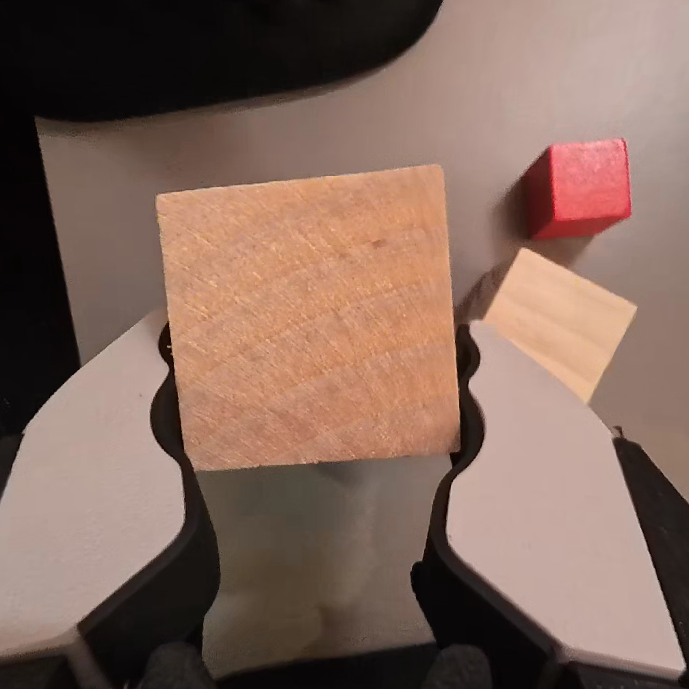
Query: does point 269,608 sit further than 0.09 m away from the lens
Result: Yes
